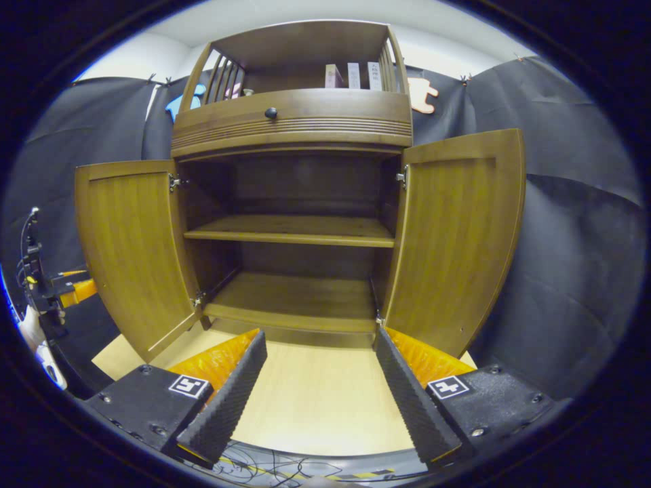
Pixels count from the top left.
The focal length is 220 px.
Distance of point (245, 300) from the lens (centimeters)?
69.2 centimetres

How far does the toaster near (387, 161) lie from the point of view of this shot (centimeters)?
The camera can't see the toaster from here.

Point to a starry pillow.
This image doesn't seem to have a starry pillow in it.

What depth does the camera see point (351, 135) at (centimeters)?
40.2 centimetres

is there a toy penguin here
no

